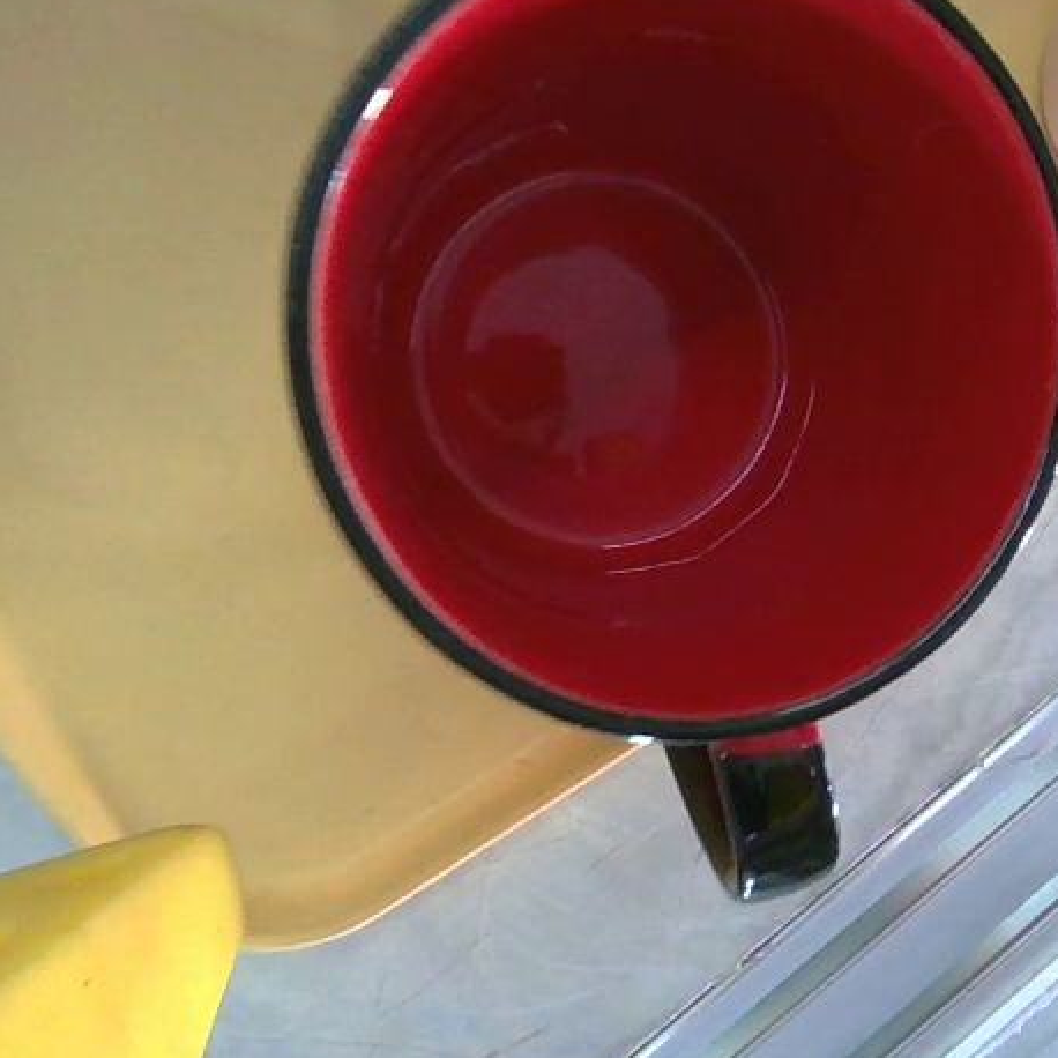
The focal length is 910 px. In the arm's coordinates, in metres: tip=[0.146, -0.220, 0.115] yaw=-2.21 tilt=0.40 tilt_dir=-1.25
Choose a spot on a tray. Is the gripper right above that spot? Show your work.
Tray: at (155, 624)
Going straight down, the gripper lands at: (541, 642)
Gap right in the image ~ -0.072 m
Gap up in the image ~ 0.008 m
Image right, in the arm's axes = (cos(yaw), sin(yaw)) = (cos(-2.21), sin(-2.21)) = (-0.597, -0.803)
Image up, in the arm's axes = (-sin(yaw), cos(yaw)) = (0.803, -0.597)
Move = gap right * image right + gap up * image up = -0.072 * (-0.597, -0.803) + 0.008 * (0.803, -0.597) = (0.049, 0.053) m
New position = tip + move = (0.146, -0.220) + (0.049, 0.053) = (0.195, -0.167) m
Length of the move = sqrt(0.049**2 + 0.053**2) = 0.072 m
Lined up (within 0.02 m)? 0.072 >= 0.02, so no
